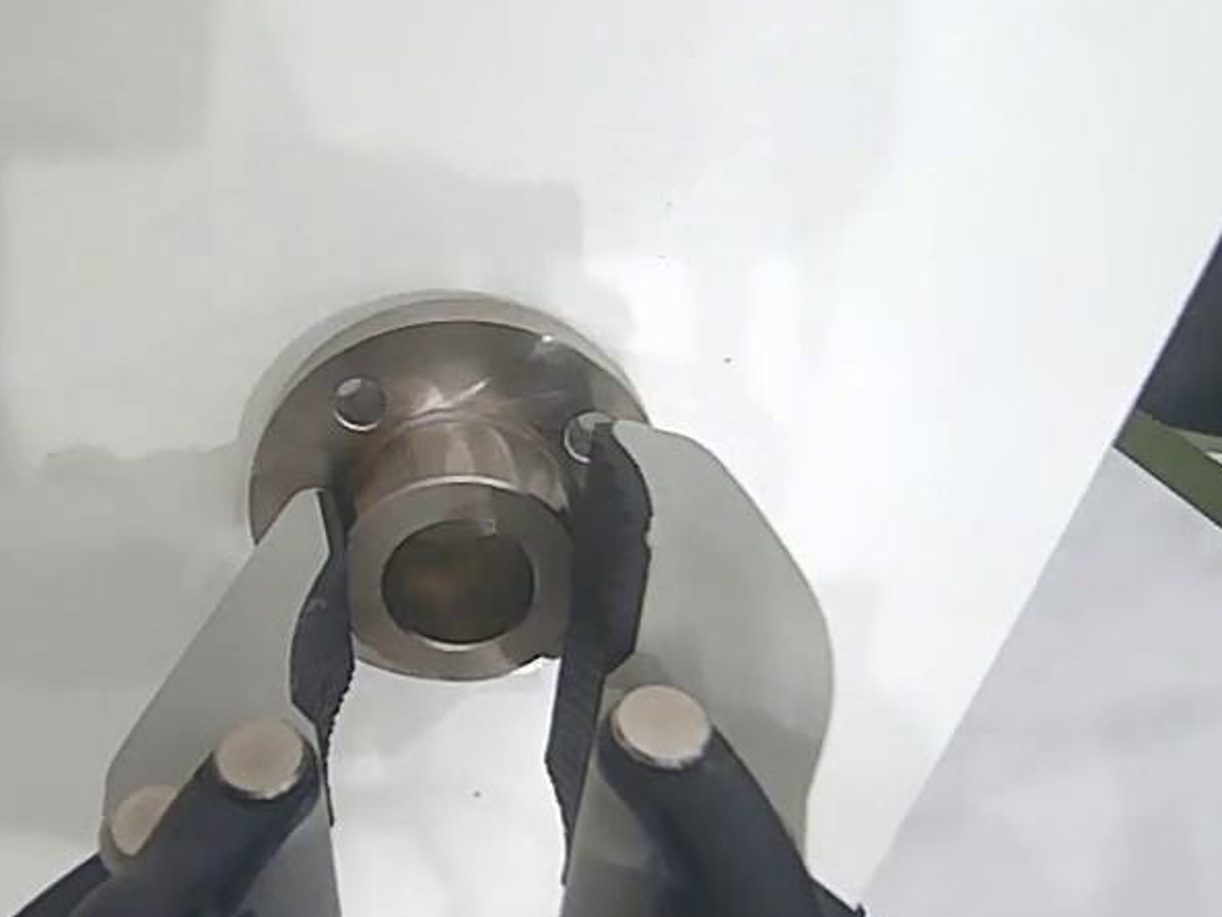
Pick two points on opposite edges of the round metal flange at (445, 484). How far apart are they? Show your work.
True size ≈ 4.3 cm
Edge pixels: (267, 418), (568, 531)
Size in pixels = sqrt((568 - 267)^2 + (531 - 418)^2) = 322 px
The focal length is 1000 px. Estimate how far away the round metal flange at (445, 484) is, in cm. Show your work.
Distance from the camera = focal length * true size / size in pixels = 1000 * 4.3 / 322 = 13.4 cm
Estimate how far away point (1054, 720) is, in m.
0.959
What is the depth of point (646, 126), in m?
0.116
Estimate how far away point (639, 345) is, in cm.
13.0
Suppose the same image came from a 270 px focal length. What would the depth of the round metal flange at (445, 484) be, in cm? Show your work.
Distance from the camera = focal length * true size / size in pixels = 270 * 4.3 / 322 = 3.6 cm
